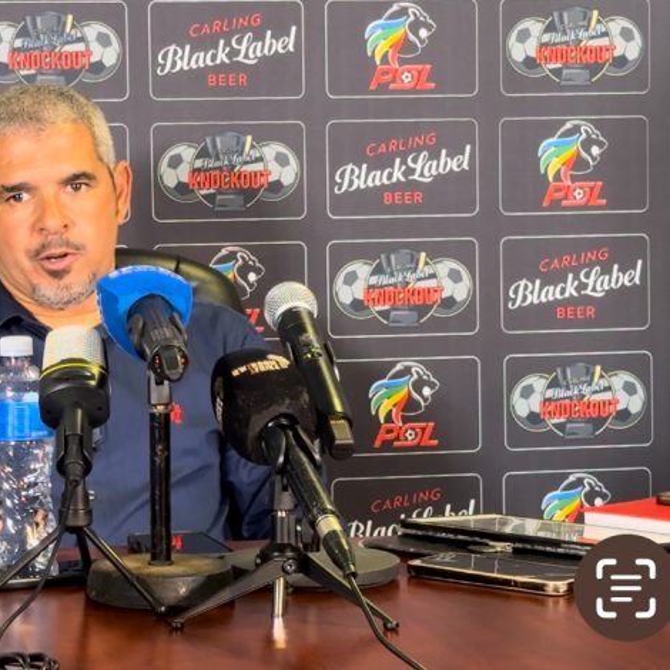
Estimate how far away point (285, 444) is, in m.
2.863
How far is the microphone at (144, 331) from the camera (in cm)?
291.6
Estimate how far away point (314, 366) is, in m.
2.905
